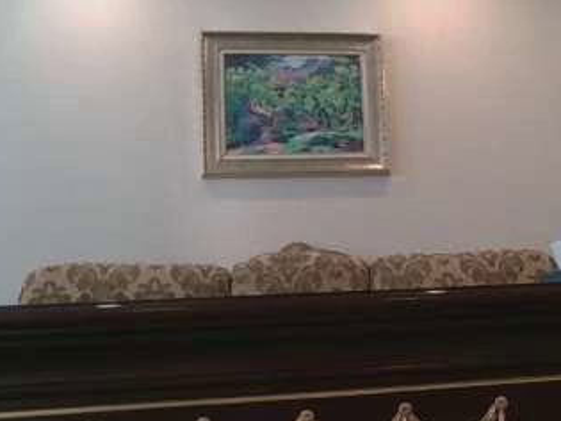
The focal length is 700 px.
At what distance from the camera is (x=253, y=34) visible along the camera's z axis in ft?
10.62

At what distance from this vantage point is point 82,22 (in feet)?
10.73

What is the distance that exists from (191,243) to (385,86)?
1103 mm

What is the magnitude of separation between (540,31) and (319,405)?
2992 mm

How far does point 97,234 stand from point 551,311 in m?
2.49

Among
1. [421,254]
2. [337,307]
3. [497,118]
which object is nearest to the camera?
[337,307]

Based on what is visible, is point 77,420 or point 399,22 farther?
point 399,22

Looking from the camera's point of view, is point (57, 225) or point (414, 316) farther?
point (57, 225)

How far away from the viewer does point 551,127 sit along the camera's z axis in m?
3.12

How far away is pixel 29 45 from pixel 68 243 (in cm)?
89.1

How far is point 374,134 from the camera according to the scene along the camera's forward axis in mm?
3118

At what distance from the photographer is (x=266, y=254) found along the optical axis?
277.8cm

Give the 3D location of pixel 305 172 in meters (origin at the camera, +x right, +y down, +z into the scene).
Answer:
(0.115, -0.161, 3.081)

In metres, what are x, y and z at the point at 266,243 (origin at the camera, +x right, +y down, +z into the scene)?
(-0.054, 0.144, 3.002)

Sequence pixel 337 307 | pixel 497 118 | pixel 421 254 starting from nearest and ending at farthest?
pixel 337 307
pixel 421 254
pixel 497 118

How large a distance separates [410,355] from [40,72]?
2808 millimetres

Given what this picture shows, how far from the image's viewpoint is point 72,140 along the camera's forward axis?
10.236 feet

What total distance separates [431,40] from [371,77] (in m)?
0.35

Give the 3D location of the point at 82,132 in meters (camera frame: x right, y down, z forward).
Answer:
(-0.816, -0.315, 3.128)

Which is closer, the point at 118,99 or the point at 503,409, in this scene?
the point at 503,409

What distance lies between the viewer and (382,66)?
319.3 cm

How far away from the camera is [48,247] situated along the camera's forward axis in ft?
9.81

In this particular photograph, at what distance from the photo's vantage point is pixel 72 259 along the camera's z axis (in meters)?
2.98
